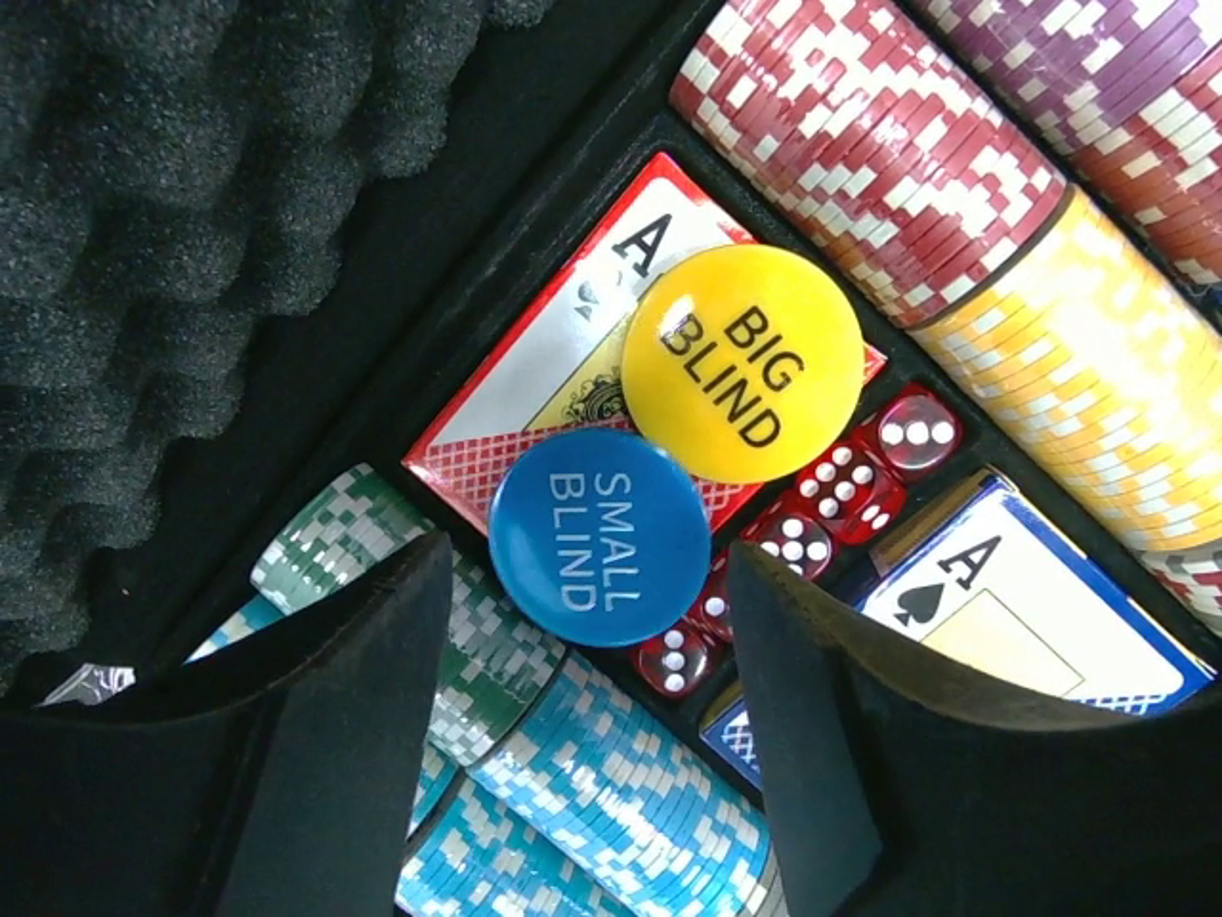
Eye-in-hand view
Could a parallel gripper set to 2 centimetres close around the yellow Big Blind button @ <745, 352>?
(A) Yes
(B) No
(B)
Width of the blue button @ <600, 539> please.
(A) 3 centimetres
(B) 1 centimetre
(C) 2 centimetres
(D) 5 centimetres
(D)
